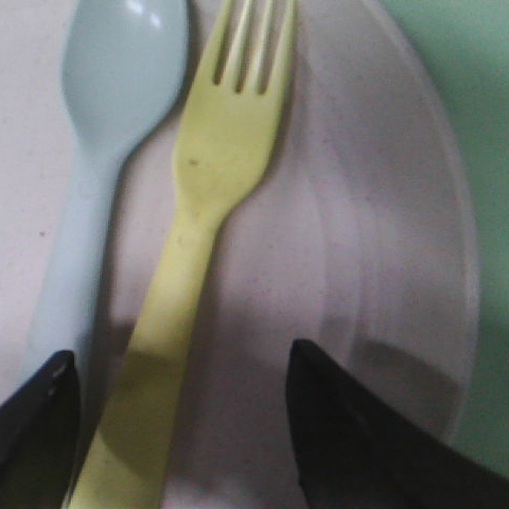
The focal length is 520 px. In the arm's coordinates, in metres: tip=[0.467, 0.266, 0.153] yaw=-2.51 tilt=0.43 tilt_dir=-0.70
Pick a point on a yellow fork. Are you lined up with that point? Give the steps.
Yellow fork: pixel (231, 116)
Going straight down, the gripper lands at: (201, 368)
Offset right in the picture ≈ 0.010 m
Offset up in the picture ≈ 0.065 m
Picture right, in the arm's axes = (cos(yaw), sin(yaw)) = (cos(-2.51), sin(-2.51)) = (-0.807, -0.590)
Picture up, in the arm's axes = (-sin(yaw), cos(yaw)) = (0.590, -0.807)
Move = offset right × picture right + offset up × picture up = 0.010 × (-0.807, -0.590) + 0.065 × (0.590, -0.807) = (0.030, -0.058) m
Target = tip + move = (0.467, 0.266) + (0.030, -0.058) = (0.497, 0.208) m
Distance to move = √(0.030² + (-0.058)²) = 0.065 m
Lined up (within 0.02 m)? 0.065 ≥ 0.02, so no
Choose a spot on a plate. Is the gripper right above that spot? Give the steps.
Plate: pixel (347, 253)
Going straight down, the gripper lands at: (201, 368)
Offset right in the picture ≈ 0.038 m
Offset up in the picture ≈ 0.029 m
Picture right, in the arm's axes = (cos(yaw), sin(yaw)) = (cos(-2.51), sin(-2.51)) = (-0.807, -0.590)
Picture up, in the arm's axes = (-sin(yaw), cos(yaw)) = (0.590, -0.807)
Move = offset right × picture right + offset up × picture up = 0.038 × (-0.807, -0.590) + 0.029 × (0.590, -0.807) = (-0.014, -0.046) m
Target = tip + move = (0.467, 0.266) + (-0.014, -0.046) = (0.453, 0.220) m
Distance to move = √((-0.014)² + (-0.046)²) = 0.048 m
Lined up (within 0.02 m)? 0.048 ≥ 0.02, so no
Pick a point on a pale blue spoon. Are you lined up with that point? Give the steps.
Pale blue spoon: pixel (125, 57)
Going straight down, the gripper lands at: (201, 368)
Offset right in the picture ≈ -0.016 m
Offset up in the picture ≈ 0.080 m
Picture right, in the arm's axes = (cos(yaw), sin(yaw)) = (cos(-2.51), sin(-2.51)) = (-0.807, -0.590)
Picture up, in the arm's axes = (-sin(yaw), cos(yaw)) = (0.590, -0.807)
Move = offset right × picture right + offset up × picture up = -0.016 × (-0.807, -0.590) + 0.080 × (0.590, -0.807) = (0.060, -0.055) m
Target = tip + move = (0.467, 0.266) + (0.060, -0.055) = (0.527, 0.211) m
Distance to move = √(0.060² + (-0.055)²) = 0.081 m
Lined up (within 0.02 m)? 0.081 ≥ 0.02, so no
